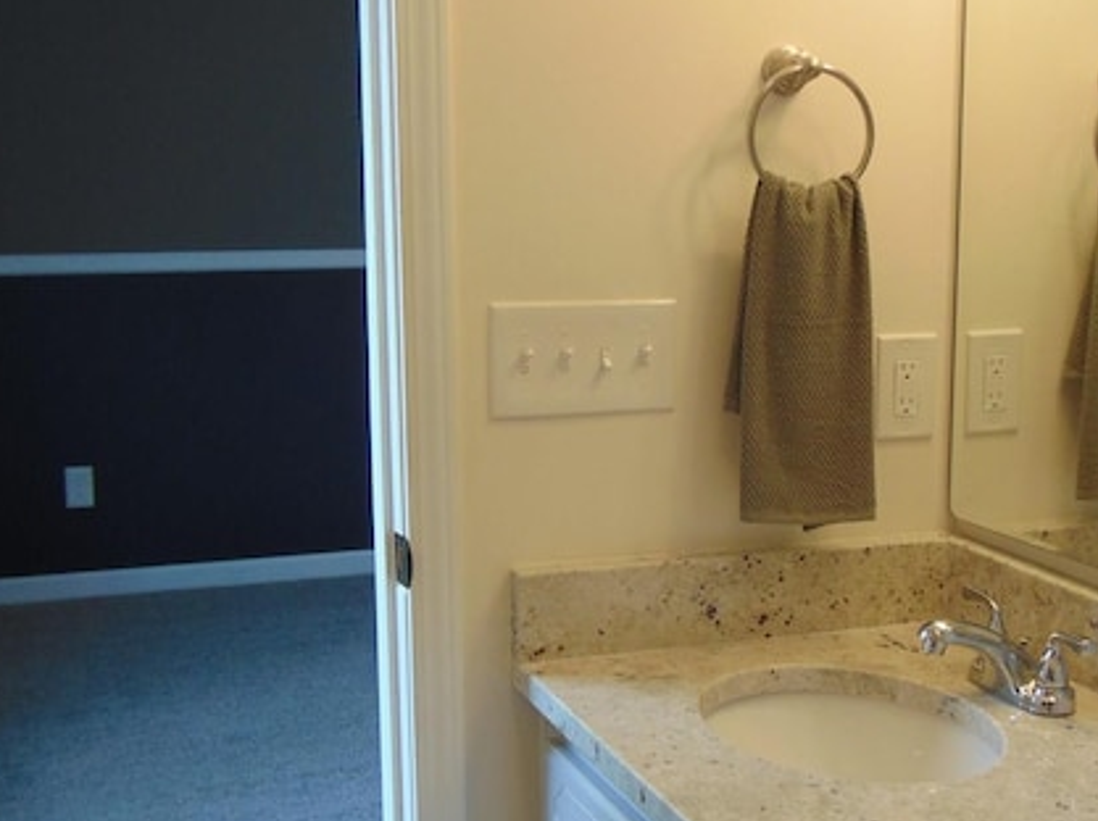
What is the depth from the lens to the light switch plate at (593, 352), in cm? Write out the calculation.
Edges: (488, 363), (675, 357)
True size across the line of sight ≈ 21.0 cm
Size in the image = √((675 - 488)² + (363 - 357)²) = 187 px
Focal length ≈ 1590 px
Depth = focal length · true size / size in the image = 1590 · 21.0 / 187 = 178.6 cm
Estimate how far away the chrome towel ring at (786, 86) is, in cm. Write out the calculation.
Edges: (769, 52), (862, 180)
True size across the line of sight ≈ 17.9 cm
Size in the image = √((862 - 769)² + (180 - 52)²) = 158 px
Depth = focal length · true size / size in the image = 1590 · 17.9 / 158 = 180.1 cm
